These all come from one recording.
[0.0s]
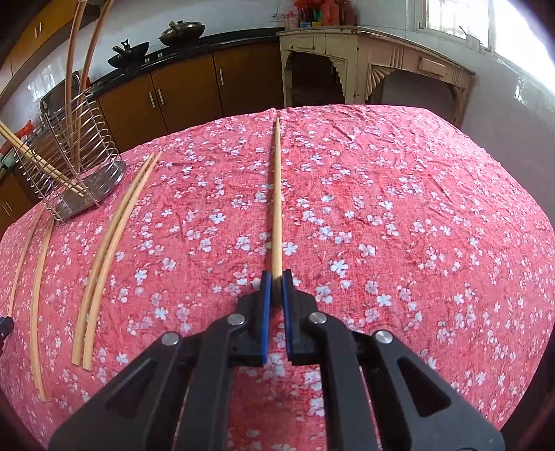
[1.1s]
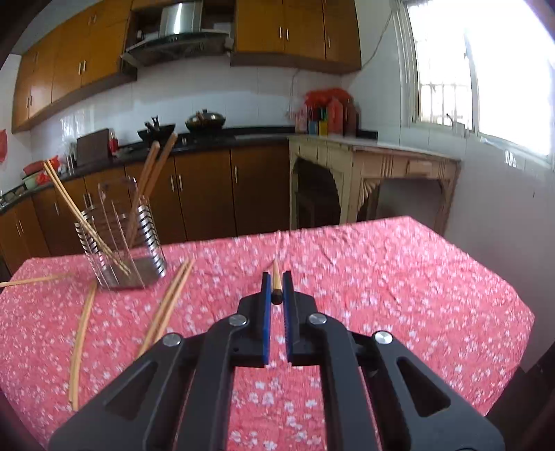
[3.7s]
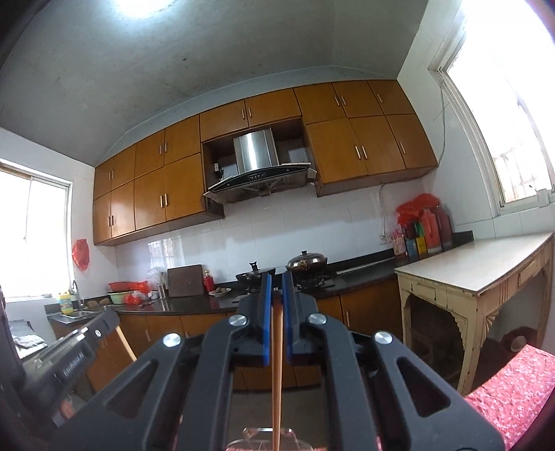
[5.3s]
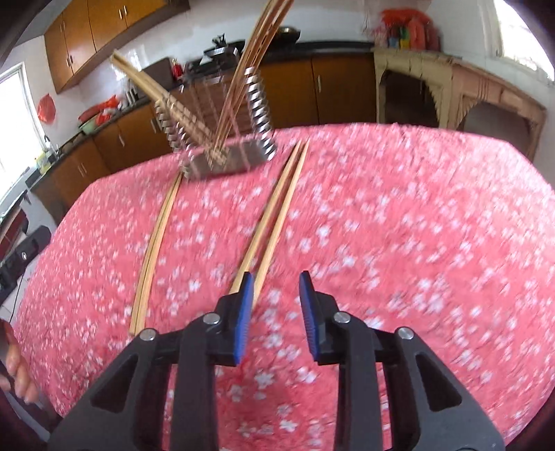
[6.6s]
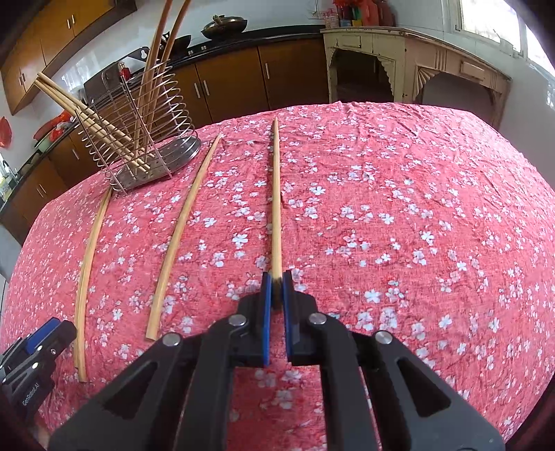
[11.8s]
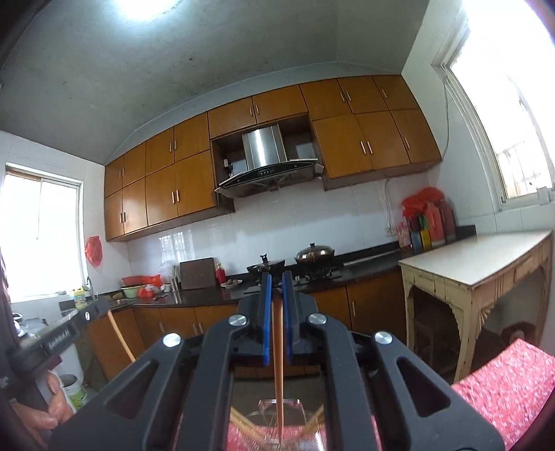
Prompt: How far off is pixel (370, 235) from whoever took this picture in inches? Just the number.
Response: 70.1

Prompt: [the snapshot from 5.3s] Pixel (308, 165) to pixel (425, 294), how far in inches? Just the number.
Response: 7.9

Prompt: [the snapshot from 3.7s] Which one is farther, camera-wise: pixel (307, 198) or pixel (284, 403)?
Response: pixel (307, 198)

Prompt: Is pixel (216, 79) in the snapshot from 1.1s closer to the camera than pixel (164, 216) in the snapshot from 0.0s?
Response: no

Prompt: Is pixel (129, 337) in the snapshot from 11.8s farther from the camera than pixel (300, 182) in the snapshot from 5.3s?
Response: yes

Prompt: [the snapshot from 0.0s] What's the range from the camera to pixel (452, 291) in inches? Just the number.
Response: 4.2

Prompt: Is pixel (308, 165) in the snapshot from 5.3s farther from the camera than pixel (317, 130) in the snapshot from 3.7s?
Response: no

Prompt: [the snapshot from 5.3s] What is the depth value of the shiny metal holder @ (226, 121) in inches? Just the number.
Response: 9.5

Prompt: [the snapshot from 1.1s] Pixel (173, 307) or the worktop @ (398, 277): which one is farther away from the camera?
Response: worktop @ (398, 277)

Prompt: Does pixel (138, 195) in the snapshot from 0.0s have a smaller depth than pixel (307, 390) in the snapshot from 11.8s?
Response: yes

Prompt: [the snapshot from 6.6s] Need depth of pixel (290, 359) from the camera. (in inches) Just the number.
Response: 2.7

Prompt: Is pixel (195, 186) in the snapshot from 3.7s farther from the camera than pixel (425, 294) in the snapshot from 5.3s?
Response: yes

